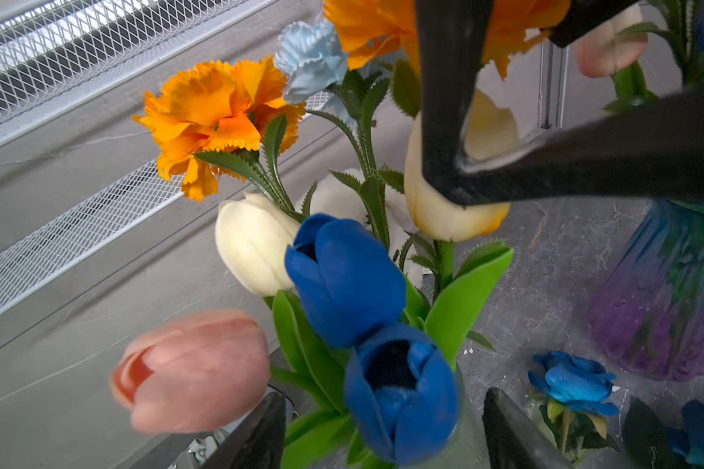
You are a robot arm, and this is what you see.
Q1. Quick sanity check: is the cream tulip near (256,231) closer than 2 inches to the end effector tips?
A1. no

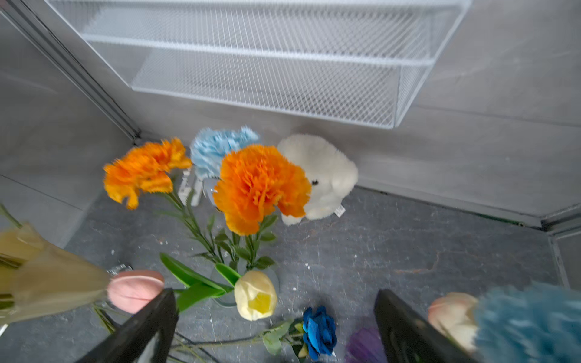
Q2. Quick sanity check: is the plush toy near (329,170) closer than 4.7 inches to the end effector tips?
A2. no

